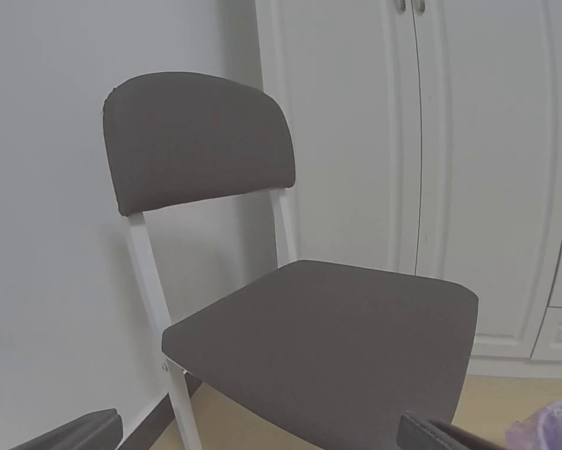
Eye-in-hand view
Are the camera and the spot at pixel (x=74, y=63) separated by more than 80cm? Answer yes or no.
=> no
Are the camera and the spot at pixel (x=526, y=390) separated by more than 200cm? Answer yes or no.
=> no
Are the camera and the spot at pixel (x=164, y=24) separated by more than 35cm? Answer yes or no.
=> yes
Are the camera and the spot at pixel (x=441, y=119) separated by more than 200cm? Answer yes or no.
=> no
Are the camera and the spot at pixel (x=321, y=195) separated by more than 50cm? Answer yes or no.
=> yes
Are the camera and the spot at pixel (x=137, y=102) separated by more than 90cm? Answer yes or no.
=> no
Using depth, how far is the spot at pixel (x=164, y=24) from the spot at pixel (x=137, y=102)? Reply in plain English.
=> Measured in 3D, the distance from the spot at pixel (x=164, y=24) to the spot at pixel (x=137, y=102) is 52.8cm.
Give the depth of the spot at pixel (x=274, y=118) relative to the camera. Reply in plain English.
=> From the lens, the spot at pixel (x=274, y=118) is about 60.4cm away.
